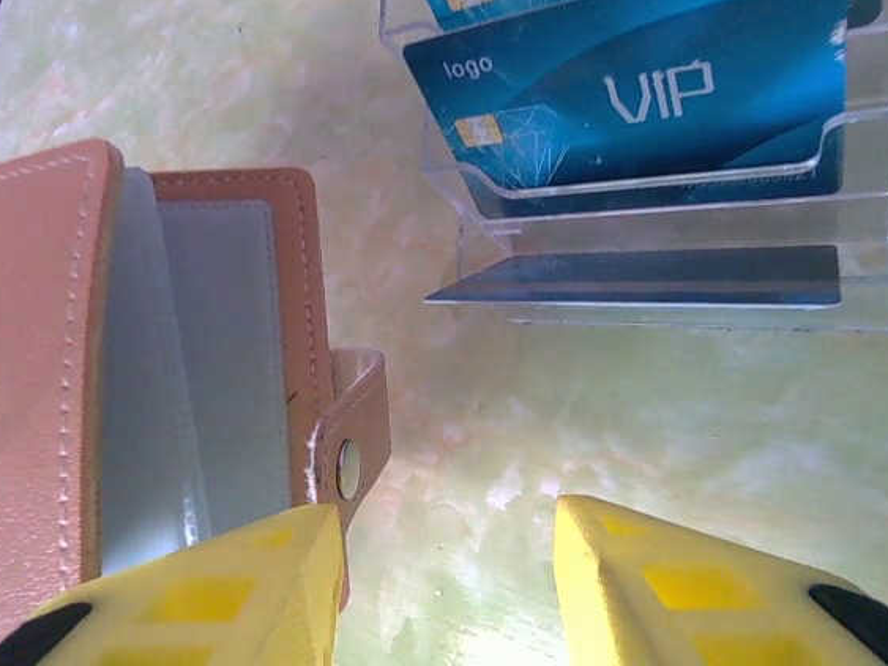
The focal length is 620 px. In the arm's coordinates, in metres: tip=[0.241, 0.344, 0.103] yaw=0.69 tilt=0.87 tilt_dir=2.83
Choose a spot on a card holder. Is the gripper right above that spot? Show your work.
Card holder: pixel (71, 322)
Where the gripper would land: (626, 493)
Error right in the picture ≈ -0.036 m
Error up in the picture ≈ 0.031 m
Picture right, in the arm's axes = (cos(yaw), sin(yaw)) = (cos(0.69), sin(0.69)) = (0.771, 0.637)
Picture up, in the arm's axes = (-sin(yaw), cos(yaw)) = (-0.637, 0.771)
Move = error right × picture right + error up × picture up = -0.036 × (0.771, 0.637) + 0.031 × (-0.637, 0.771) = (-0.048, 0.001) m
Target = tip + move = (0.241, 0.344) + (-0.048, 0.001) = (0.193, 0.345) m
Distance to move = √((-0.048)² + 0.001²) = 0.048 m
Lined up (within 0.02 m)? 0.048 ≥ 0.02, so no
